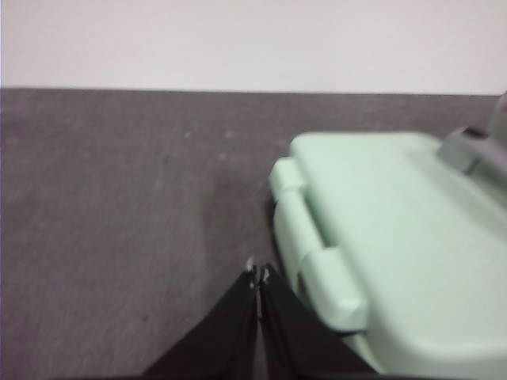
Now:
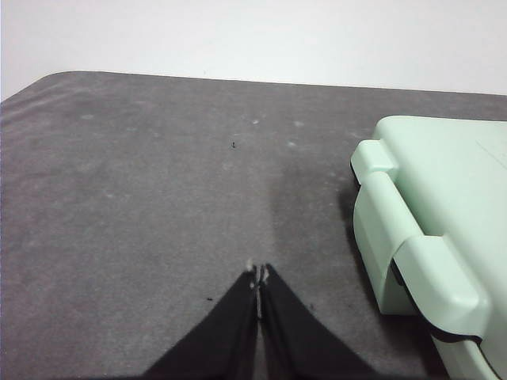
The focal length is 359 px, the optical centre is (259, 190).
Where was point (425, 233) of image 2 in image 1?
[325, 246]
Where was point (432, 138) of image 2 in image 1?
[336, 155]
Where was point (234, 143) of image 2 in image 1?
[166, 159]
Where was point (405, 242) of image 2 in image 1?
[307, 256]
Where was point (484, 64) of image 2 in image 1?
[395, 68]
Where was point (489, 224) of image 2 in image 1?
[372, 235]
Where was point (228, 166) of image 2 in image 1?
[161, 184]
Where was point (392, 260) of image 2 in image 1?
[299, 269]
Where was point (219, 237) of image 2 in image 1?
[153, 257]
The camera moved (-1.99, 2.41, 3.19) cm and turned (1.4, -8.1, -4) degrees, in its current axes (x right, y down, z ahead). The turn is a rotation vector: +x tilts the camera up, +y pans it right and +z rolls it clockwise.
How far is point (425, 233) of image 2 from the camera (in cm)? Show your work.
Same point in image 1: (325, 246)
Lens distortion: small
With the camera's turn undone = (325, 246) rotated by (-1.4, 8.1, 4) degrees = (375, 264)
Shift in x = 375 - 425 = -50 px
Pixels from centre = 375 - 259 = 116 px
Depth = (focal length * move right - pixels from centre * move ahead) / shift = (359 * (-1.99) - 116 * 3.19) / (-50) = (-714.41 - 370.04) / (-50) = -1084.45 / (-50) = 21.7 cm
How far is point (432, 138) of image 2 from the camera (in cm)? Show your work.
Same point in image 1: (336, 155)
Lens distortion: small
With the camera's turn undone = (336, 155) rotated by (-1.4, 8.1, 4) degrees = (393, 170)
Shift in x = 393 - 432 = -39 px
Pixels from centre = 393 - 259 = 134 px
Depth = (focal length * move right - pixels from centre * move ahead) / shift = (359 * (-1.99) - 134 * 3.19) / (-39) = (-714.41 - 427.46) / (-39) = -1141.87 / (-39) = 29.3 cm
